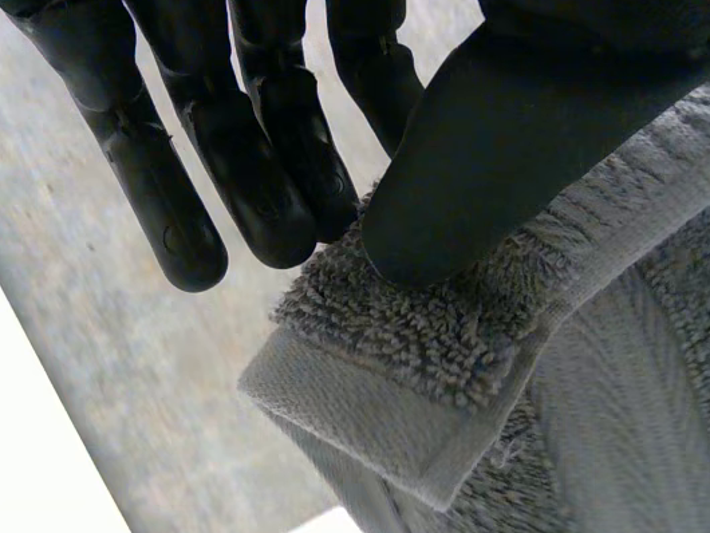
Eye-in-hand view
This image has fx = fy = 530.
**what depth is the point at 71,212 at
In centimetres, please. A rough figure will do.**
The camera is 68 cm from the point at 71,212.

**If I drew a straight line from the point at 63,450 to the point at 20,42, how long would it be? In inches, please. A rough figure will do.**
They're about 21 in apart.

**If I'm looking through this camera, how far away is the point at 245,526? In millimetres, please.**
About 709 mm.

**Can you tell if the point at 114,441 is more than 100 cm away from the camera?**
no

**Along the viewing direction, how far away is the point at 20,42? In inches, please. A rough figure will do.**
That's 27 in.

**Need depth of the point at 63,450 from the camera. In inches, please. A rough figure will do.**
Looks like 25 in.

